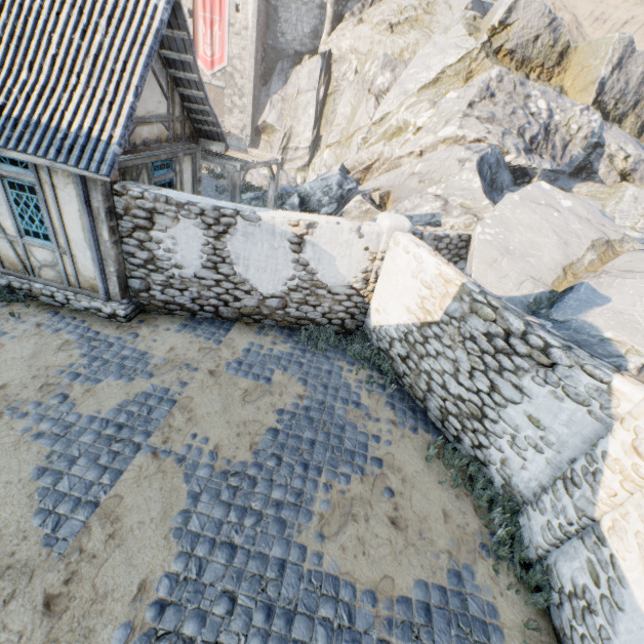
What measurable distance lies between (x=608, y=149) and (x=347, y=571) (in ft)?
75.0

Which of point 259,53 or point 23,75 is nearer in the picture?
point 23,75

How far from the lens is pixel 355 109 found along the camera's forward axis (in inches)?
1059

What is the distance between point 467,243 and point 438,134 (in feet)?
25.2

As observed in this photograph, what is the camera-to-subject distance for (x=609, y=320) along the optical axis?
5.27 metres

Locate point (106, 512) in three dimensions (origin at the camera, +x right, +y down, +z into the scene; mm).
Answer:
(-3007, 2653, 4551)

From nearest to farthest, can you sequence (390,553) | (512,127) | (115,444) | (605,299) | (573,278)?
(390,553) → (115,444) → (605,299) → (573,278) → (512,127)

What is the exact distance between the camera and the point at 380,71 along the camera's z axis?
25.7 meters

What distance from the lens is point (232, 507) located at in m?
4.91

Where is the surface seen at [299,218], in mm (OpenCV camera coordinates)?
(-490, -2280, 7293)

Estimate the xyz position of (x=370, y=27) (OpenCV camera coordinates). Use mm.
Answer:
(4211, -25499, 28586)

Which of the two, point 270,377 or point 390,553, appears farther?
point 270,377

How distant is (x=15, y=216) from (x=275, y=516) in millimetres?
8011

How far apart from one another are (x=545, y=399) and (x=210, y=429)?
552 centimetres

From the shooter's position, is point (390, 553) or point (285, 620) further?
point (390, 553)

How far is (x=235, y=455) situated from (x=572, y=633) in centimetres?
513

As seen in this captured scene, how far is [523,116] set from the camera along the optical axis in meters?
15.0

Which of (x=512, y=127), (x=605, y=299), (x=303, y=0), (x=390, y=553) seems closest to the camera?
(x=390, y=553)

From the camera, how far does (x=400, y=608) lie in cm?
427

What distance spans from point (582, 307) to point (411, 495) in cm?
450

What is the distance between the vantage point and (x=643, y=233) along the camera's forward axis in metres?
9.74

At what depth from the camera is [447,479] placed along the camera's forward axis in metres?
5.96

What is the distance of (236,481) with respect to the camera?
17.2 feet
